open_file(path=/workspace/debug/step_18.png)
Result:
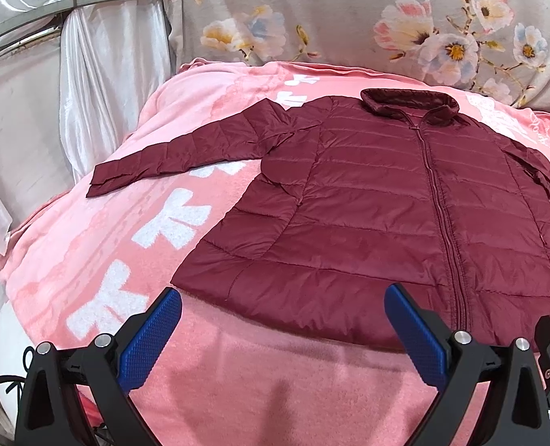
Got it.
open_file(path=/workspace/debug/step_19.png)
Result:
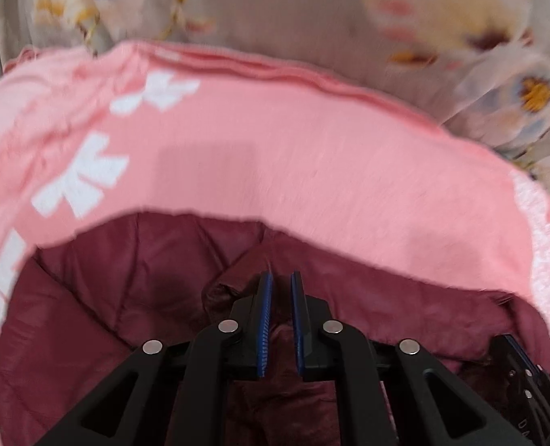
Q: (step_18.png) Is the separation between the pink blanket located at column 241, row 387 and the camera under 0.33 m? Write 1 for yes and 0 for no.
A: 1
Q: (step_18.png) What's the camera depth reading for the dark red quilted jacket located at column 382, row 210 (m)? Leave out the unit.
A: 0.253
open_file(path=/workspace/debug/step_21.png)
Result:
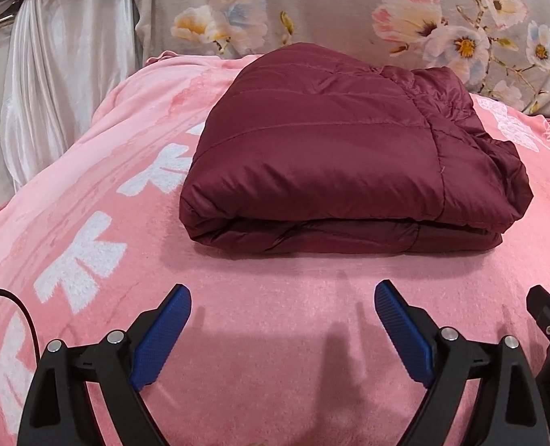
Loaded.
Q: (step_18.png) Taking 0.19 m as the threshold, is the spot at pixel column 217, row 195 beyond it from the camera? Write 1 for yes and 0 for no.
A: 1
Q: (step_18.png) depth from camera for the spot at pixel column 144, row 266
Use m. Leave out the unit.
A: 0.263
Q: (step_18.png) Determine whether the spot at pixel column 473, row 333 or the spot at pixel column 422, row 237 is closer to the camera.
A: spot at pixel column 473, row 333
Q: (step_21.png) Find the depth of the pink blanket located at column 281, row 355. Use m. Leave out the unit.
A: 0.122
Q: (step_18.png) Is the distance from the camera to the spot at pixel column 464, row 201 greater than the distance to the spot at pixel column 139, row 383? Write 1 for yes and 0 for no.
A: 1
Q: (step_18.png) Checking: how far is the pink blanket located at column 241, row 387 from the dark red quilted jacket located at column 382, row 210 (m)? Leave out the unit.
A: 0.223
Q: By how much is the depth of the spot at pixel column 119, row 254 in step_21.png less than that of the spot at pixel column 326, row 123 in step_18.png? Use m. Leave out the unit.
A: 0.261
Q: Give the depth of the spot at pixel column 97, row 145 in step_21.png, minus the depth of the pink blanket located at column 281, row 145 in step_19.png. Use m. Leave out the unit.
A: 0.140
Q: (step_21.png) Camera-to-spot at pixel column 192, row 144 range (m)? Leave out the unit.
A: 0.314
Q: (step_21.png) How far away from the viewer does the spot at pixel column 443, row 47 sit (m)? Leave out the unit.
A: 0.392
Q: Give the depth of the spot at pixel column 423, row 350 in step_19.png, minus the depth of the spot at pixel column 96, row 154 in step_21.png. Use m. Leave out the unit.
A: -0.278
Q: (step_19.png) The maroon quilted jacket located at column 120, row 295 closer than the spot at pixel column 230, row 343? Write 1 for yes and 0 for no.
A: 0
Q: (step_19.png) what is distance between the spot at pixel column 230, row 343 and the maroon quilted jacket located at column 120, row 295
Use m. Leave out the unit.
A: 0.094
